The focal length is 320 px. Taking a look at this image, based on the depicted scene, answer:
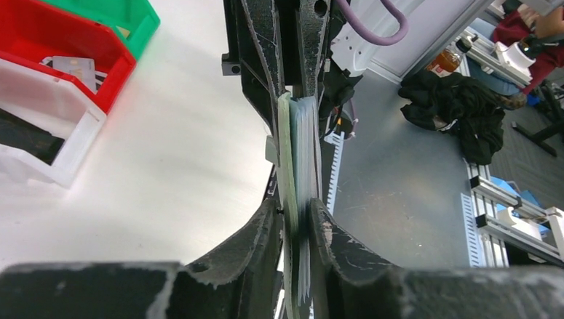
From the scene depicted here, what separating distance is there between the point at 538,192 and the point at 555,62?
1.83 meters

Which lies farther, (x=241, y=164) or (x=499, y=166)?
(x=499, y=166)

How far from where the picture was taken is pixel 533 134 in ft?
10.24

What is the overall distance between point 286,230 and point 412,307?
10.4 cm

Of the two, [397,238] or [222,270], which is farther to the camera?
[397,238]

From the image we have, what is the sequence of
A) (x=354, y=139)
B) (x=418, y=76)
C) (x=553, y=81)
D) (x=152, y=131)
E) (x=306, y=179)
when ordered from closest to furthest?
(x=306, y=179)
(x=152, y=131)
(x=354, y=139)
(x=418, y=76)
(x=553, y=81)

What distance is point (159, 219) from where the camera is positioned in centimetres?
45.0

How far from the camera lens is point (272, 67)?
0.562 ft

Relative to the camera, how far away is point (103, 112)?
462 mm

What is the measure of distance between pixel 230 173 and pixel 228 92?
0.18 meters

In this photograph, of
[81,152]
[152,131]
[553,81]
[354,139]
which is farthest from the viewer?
[553,81]

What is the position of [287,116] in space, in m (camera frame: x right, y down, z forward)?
(0.002, -0.017, 0.125)

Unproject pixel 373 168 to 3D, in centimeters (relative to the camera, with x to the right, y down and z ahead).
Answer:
(19.8, 2.1, 67.2)

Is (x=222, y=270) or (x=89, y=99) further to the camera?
(x=89, y=99)

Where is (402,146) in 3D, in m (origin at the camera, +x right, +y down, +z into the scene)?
(0.294, -0.032, 0.752)

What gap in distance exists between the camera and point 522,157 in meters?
2.80

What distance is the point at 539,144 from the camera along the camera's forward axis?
3.09 m

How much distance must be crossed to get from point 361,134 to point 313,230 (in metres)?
0.62

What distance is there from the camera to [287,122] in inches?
4.97

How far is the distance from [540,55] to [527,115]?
265.2 cm

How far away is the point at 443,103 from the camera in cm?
80.5

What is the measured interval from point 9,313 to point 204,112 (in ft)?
1.84

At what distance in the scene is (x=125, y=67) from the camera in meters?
0.52
